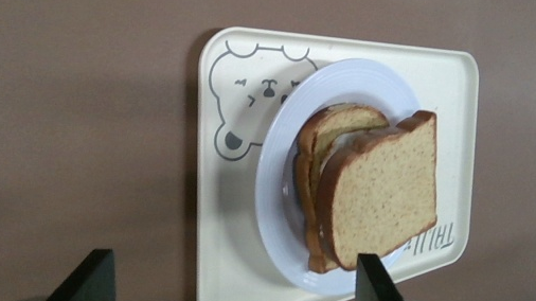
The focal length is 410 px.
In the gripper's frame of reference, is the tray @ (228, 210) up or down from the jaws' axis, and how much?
It's 34 mm down.
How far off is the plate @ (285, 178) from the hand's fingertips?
Around 199 mm to the plate @ (285, 178).
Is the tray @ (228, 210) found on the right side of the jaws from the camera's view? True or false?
false
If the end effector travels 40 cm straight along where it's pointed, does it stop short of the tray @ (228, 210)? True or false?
false
